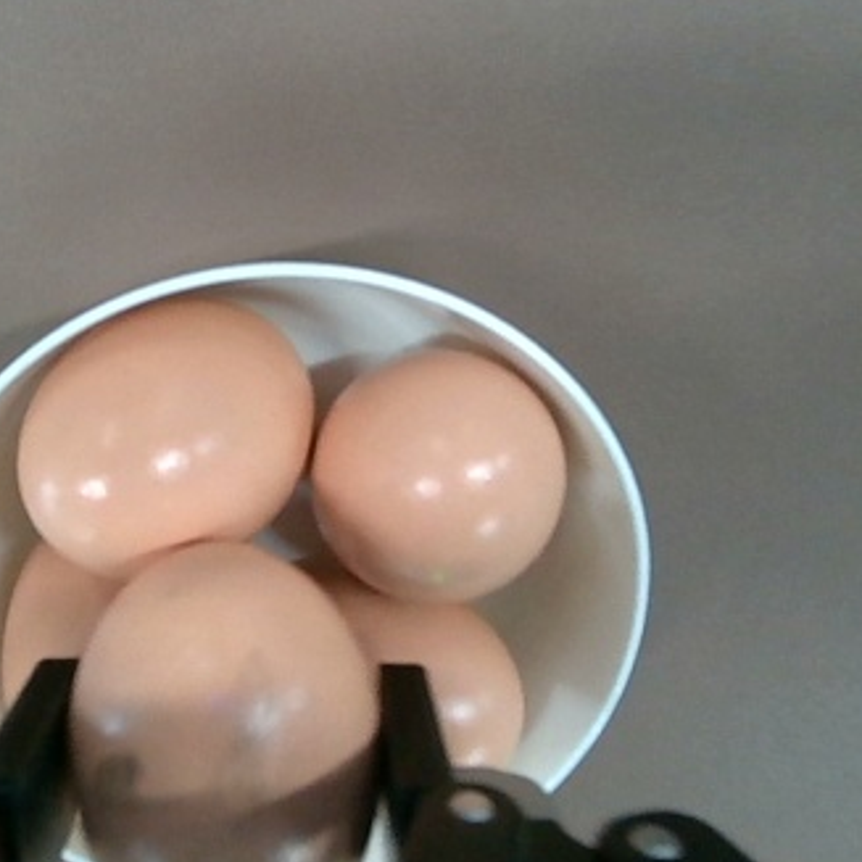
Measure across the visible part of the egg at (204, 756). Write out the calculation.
Real span ≈ 4.0 cm
Endpoints: (72, 756), (373, 756)
Apparent span = 373 - 72 = 301 px
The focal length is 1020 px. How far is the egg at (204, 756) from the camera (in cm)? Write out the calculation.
Depth = focal length × real span / apparent span = 1020 × 4.0 / 301 = 13.6 cm
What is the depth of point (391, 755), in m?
0.129
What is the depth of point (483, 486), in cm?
15.7
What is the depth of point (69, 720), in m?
0.141
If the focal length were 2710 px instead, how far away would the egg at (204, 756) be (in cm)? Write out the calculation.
Depth = focal length × real span / apparent span = 2710 × 4.0 / 301 = 36.0 cm
